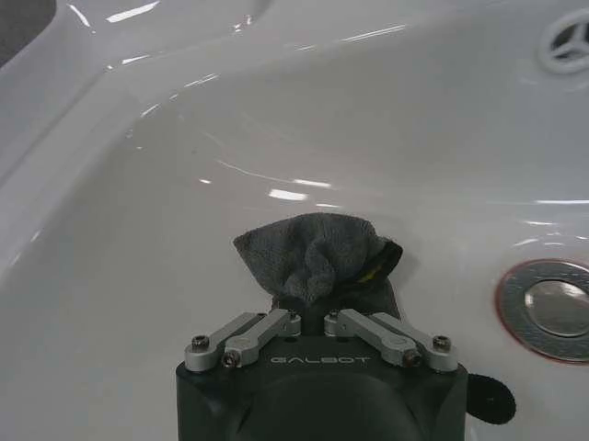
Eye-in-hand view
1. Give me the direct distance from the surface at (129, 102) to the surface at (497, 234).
I get 29 cm.
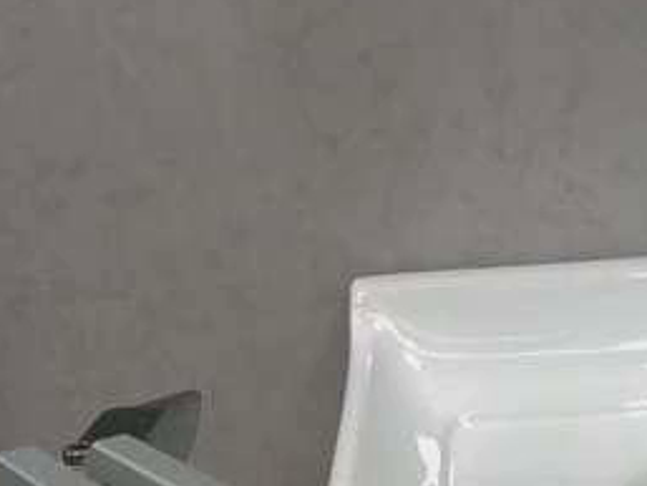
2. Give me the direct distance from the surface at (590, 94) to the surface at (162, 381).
I get 35 cm.
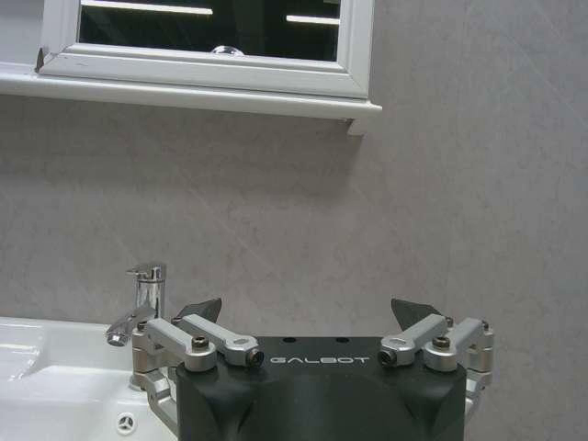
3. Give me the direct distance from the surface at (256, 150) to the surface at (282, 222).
I get 13 cm.
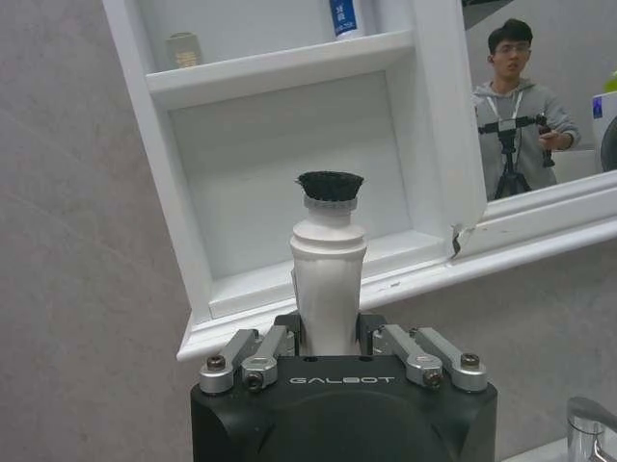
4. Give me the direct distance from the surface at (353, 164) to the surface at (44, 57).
I get 37 cm.
